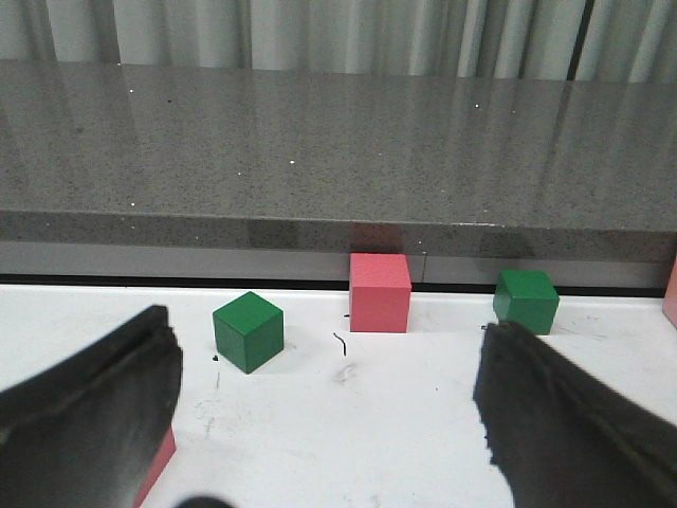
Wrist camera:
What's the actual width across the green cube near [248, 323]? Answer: Probably around 7.2 cm.
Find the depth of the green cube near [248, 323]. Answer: Approximately 47.3 cm.
